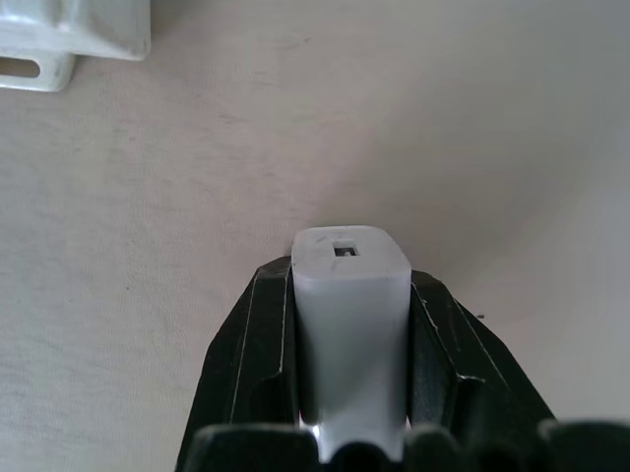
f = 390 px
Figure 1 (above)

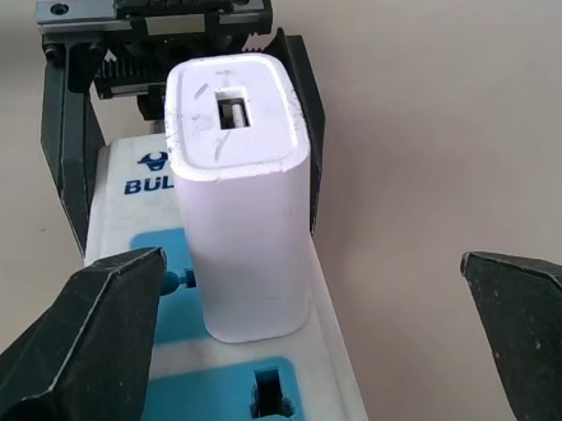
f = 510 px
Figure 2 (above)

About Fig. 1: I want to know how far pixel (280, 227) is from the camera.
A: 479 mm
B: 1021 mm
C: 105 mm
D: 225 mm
C

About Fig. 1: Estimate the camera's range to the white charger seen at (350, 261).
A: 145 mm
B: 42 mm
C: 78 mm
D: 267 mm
C

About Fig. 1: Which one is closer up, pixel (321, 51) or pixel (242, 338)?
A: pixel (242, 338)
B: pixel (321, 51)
A

